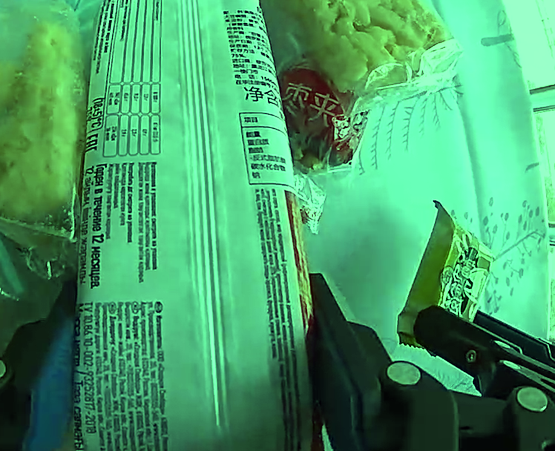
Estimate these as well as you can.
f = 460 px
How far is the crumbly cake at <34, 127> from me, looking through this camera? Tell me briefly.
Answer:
104 mm.
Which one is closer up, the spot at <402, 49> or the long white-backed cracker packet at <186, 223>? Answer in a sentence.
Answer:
The long white-backed cracker packet at <186, 223> is nearer the lens.
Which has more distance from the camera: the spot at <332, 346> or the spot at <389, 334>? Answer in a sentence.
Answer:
It's the spot at <389, 334>.
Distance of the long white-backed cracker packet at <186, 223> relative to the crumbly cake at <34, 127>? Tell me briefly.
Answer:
Close to 48 mm.
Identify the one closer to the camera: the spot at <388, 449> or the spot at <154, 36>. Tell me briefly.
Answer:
the spot at <388, 449>
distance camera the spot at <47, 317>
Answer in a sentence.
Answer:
I'd estimate 88 mm.
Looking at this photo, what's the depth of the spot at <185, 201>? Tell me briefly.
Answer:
About 107 mm from the camera.
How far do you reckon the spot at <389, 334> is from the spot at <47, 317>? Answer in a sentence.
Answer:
They're about 204 mm apart.
